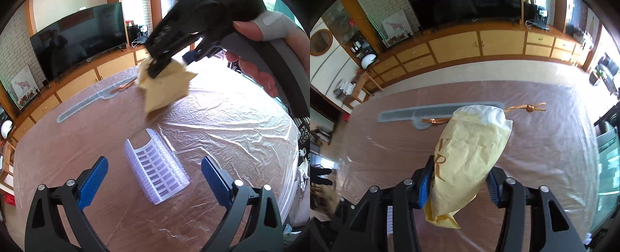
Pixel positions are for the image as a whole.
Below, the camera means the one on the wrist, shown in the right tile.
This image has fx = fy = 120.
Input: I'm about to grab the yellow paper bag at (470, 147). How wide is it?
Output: 2.0 in.
